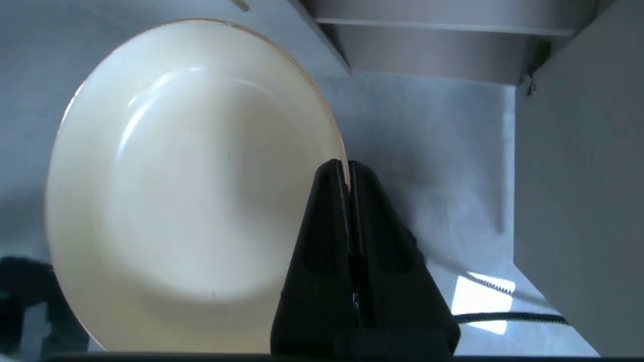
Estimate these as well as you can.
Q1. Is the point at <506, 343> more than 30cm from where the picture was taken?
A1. Yes

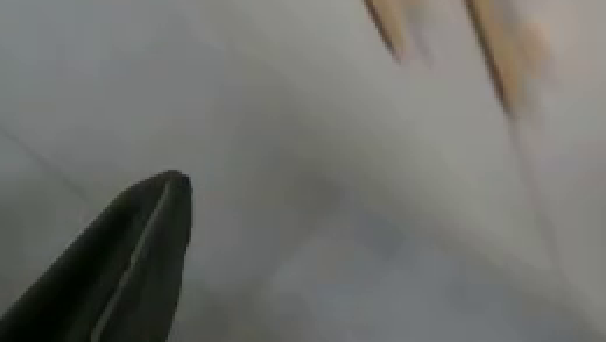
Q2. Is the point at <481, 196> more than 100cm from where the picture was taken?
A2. No

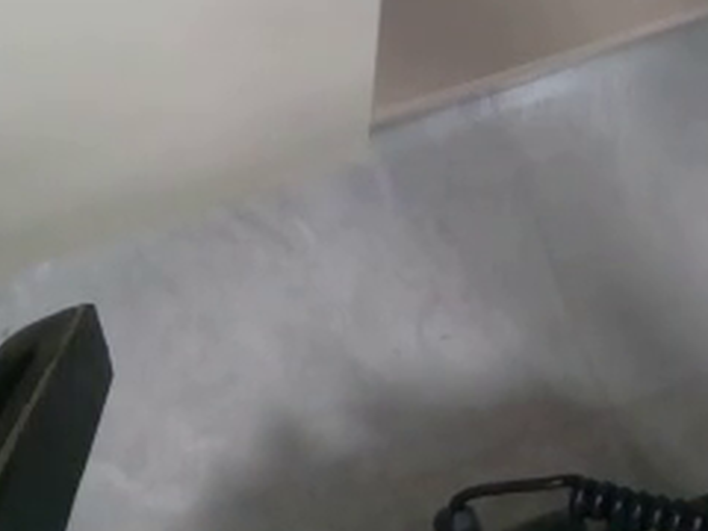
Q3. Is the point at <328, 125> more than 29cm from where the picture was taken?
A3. Yes

